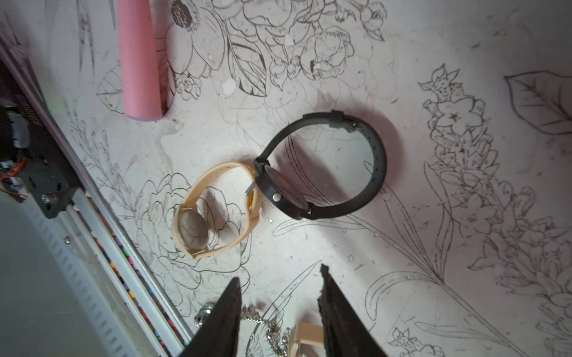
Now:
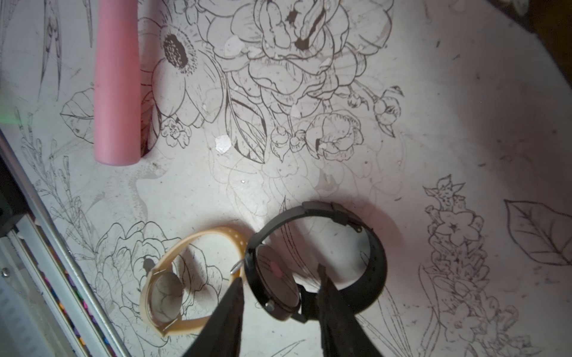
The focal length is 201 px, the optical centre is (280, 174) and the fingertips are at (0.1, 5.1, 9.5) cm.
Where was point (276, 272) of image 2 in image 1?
[284, 184]
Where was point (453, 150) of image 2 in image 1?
[443, 38]
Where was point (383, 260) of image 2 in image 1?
[382, 152]
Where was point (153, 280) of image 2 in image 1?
[180, 213]
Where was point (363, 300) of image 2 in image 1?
[368, 197]
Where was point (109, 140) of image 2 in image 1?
[135, 96]
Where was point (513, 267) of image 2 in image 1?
[523, 145]
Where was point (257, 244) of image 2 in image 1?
[265, 159]
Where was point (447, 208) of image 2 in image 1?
[445, 98]
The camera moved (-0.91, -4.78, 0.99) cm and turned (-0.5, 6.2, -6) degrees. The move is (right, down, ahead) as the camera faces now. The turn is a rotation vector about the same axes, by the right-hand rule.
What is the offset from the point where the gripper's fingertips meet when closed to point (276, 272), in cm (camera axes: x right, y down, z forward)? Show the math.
Same point in image 1: (284, 184)
Lens distortion: small
Without the rotation = (284, 184) rotated by (0.5, -6.2, 6) degrees = (261, 182)
Shift in y = 182 - 272 = -90 px
Pixels from centre = 182 - 174 = 8 px
Depth = (focal length * move down - pixels from centre * move ahead) / shift = (201 * (-4.78) - 8 * 0.99) / (-90) = (-960.78 - 7.92) / (-90) = -968.7 / (-90) = 10.8 cm
Right of the camera: about -0.3 cm
Down from the camera: about 4.9 cm
From the fingertips = (right, down, depth) - fingertips = (-0.3, 4.9, 10.8) - (0.1, 5.1, 9.5) = (-0.4, -0.2, 1.3) cm
Between the fingers? maybe
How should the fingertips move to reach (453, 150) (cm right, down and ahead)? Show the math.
Same point in image 1: (443, 38)
Lens distortion: small, but non-square pixels can throw off triangulation
Depth by eye: about 10.6 cm
Right of the camera = (x - centre x) * depth / focal length = (453 - 280) * 10.6 / 201 = 9.1 cm
Down from the camera = (y - centre y) * depth / focal length = (150 - 174) * 10.6 / 201 = -1.3 cm
From the fingertips = (right, down, depth) - fingertips = (9.1, -1.3, 10.6) - (0.1, 5.1, 9.5) = (9.0, -6.4, 1.1) cm
Between the fingers? no
